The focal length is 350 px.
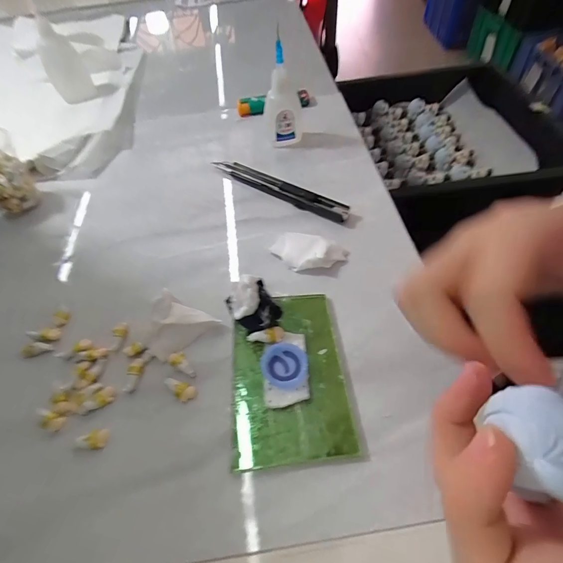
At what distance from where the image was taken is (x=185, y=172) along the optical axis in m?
0.336

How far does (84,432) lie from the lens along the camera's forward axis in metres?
0.200

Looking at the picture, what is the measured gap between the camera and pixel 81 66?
410 mm

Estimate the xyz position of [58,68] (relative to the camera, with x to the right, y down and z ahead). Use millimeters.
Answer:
(-253, -242, 398)

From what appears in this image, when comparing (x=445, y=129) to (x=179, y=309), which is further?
(x=445, y=129)

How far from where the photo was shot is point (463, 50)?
2.077 meters

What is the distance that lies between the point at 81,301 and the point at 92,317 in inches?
0.73

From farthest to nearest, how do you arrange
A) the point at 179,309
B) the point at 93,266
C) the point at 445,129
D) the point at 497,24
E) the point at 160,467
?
the point at 497,24, the point at 445,129, the point at 93,266, the point at 179,309, the point at 160,467

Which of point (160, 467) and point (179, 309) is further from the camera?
point (179, 309)

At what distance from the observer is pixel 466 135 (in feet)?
1.929

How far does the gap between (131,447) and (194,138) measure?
29.1 centimetres

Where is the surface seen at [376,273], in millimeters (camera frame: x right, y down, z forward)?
(69, -6, 253)

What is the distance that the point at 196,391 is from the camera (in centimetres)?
21.0

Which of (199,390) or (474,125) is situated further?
(474,125)

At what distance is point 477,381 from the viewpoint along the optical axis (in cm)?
12.4

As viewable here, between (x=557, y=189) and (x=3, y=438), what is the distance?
612mm

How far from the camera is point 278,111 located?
1.040ft

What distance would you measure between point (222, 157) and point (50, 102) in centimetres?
27.1

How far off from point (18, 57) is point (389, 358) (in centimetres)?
59.6

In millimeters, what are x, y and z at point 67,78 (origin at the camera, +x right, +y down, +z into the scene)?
(-247, -234, 406)

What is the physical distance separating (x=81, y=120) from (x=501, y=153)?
1.950ft

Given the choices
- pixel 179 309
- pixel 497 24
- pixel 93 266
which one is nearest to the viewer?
pixel 179 309

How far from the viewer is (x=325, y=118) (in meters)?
0.366
